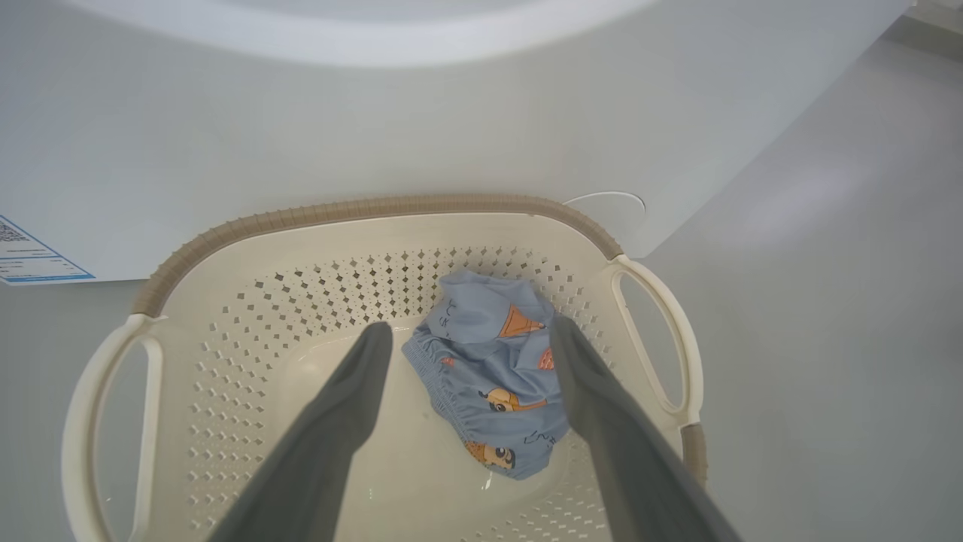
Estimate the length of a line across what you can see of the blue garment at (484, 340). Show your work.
Physical size ≈ 16.4 cm
Endpoints: (448, 275), (548, 458)
Size in pixels = sqrt((548 - 448)^2 + (458 - 275)^2) = 209 px
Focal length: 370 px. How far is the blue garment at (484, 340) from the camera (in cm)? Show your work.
Depth = focal length * physical size / size in pixels = 370 * 16.4 / 209 = 29.0 cm
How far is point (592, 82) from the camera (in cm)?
21.0
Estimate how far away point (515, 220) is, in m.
0.28
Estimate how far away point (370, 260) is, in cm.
28.5
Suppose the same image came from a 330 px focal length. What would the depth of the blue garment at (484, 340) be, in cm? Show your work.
Depth = focal length * physical size / size in pixels = 330 * 16.4 / 209 = 25.9 cm
